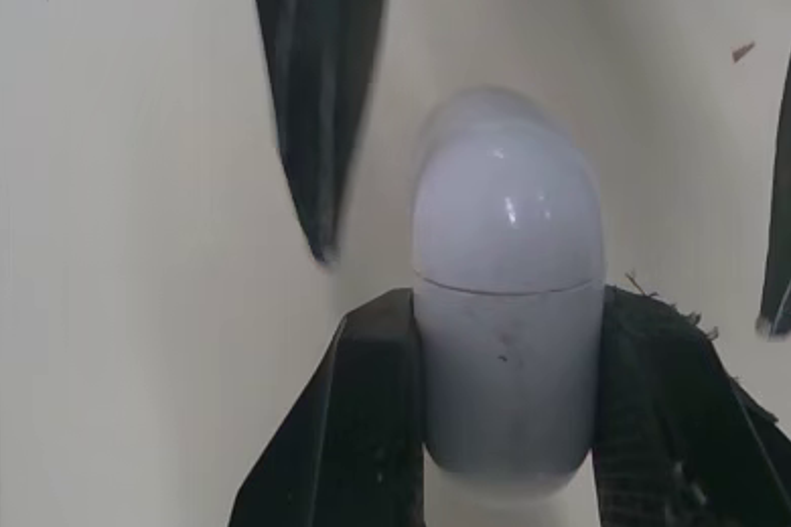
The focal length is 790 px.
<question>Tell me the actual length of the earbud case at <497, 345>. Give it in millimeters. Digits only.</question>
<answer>42</answer>
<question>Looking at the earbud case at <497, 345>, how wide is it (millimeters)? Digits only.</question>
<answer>19</answer>
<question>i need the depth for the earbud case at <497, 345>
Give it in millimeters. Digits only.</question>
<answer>76</answer>
